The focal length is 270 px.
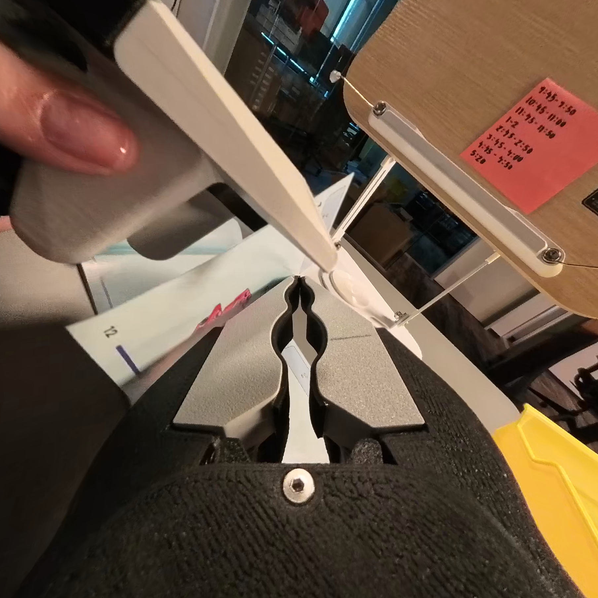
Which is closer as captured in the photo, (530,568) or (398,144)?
(530,568)

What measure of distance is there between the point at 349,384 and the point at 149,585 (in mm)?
54

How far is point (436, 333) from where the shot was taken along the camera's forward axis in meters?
0.437

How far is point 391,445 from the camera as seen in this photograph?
6.0cm

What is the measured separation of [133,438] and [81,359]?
0.322ft

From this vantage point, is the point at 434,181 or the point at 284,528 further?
the point at 434,181

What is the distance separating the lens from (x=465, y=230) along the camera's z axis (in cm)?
377.1

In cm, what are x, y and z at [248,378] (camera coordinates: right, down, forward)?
(-1.5, 2.3, 7.7)

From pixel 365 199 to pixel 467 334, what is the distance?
3.127 meters

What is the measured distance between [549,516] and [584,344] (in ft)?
9.190

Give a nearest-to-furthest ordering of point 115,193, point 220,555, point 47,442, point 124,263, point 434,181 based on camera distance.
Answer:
point 220,555, point 115,193, point 47,442, point 124,263, point 434,181

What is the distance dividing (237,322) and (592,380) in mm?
3189

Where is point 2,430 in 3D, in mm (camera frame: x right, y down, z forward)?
(-114, 50, 102)

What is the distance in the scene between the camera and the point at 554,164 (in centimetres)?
21.1

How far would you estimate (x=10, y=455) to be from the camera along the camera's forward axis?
9.9cm

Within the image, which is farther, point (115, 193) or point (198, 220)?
point (198, 220)

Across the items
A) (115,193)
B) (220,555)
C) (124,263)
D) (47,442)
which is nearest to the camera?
(220,555)

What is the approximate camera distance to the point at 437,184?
23.8 cm

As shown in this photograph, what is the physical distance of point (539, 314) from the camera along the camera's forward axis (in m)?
3.155

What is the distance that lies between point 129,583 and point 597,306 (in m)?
0.299

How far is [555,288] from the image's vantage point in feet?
0.685

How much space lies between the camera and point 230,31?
2.775 meters

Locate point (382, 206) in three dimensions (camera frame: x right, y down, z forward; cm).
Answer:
(81.7, -90.2, 260.1)
